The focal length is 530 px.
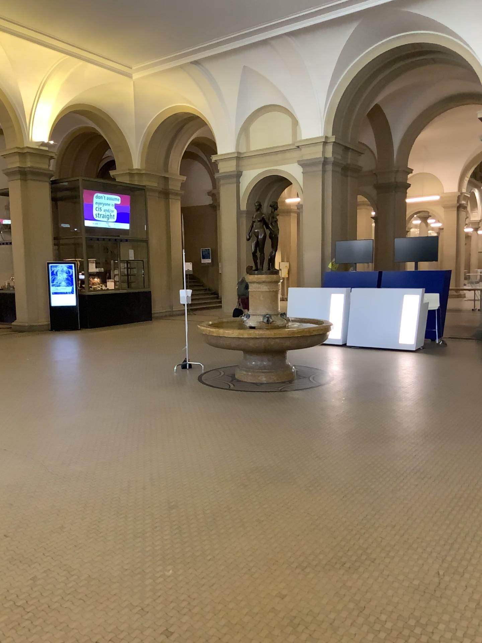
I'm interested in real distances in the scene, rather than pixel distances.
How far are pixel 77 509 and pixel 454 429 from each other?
3388 mm

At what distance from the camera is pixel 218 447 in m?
4.70

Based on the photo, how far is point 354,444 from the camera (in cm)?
468

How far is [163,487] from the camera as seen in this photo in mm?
3875

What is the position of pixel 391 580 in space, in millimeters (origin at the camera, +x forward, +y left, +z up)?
(2695, -766, -1342)

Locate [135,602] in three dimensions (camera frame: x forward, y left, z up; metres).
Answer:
(2.55, 0.50, -1.38)

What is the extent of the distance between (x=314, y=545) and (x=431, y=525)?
0.77 meters

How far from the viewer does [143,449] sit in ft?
15.2

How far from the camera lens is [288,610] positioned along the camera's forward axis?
2482mm

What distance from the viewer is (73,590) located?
8.72ft

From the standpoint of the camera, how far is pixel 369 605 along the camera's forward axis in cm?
251

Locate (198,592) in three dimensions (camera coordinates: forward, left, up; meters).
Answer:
(2.62, 0.20, -1.37)

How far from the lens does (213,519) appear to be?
337cm

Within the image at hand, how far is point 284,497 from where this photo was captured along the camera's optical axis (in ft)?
12.1
